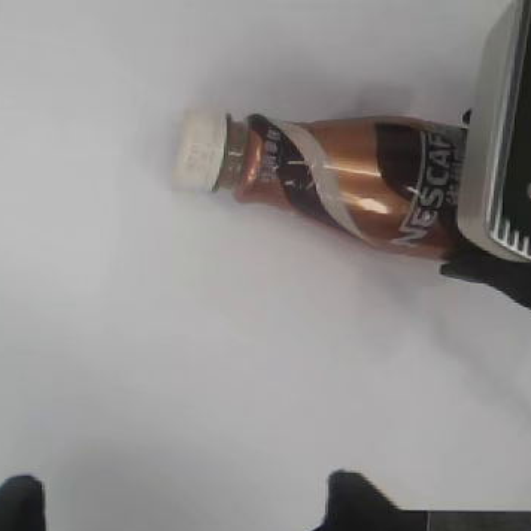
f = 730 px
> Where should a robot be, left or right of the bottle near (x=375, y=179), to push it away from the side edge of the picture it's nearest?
right
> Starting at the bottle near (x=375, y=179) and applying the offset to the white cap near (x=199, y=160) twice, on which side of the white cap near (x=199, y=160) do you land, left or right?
left
